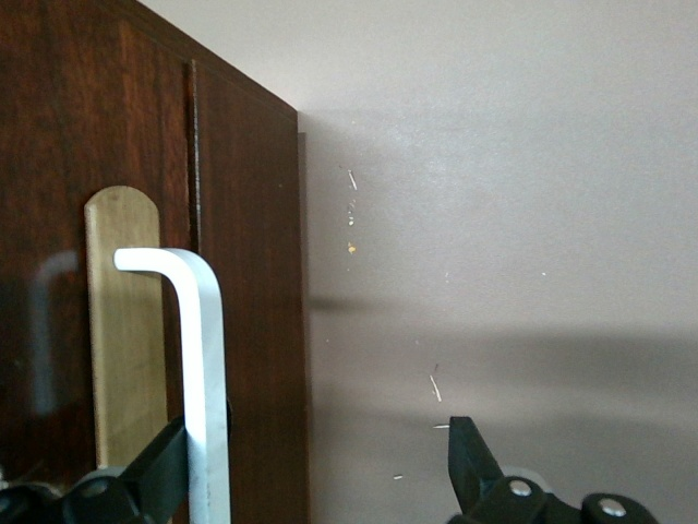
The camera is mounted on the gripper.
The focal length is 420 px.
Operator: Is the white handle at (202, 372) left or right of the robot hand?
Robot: For the white handle at (202, 372), it's left.
